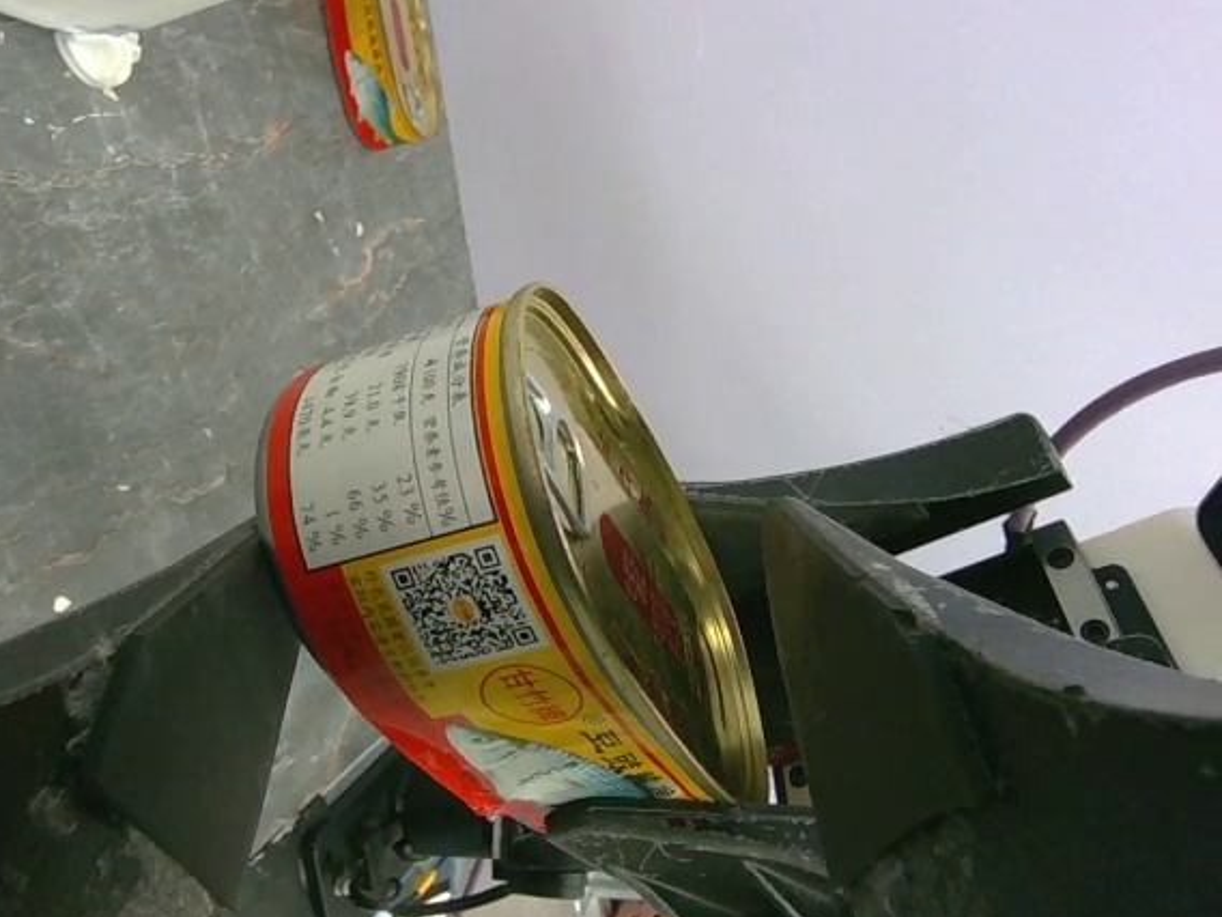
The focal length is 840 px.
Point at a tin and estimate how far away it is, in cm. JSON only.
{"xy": [502, 582], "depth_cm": 10.8}
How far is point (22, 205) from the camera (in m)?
0.328
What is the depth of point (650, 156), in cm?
73.3
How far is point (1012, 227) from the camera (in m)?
0.654
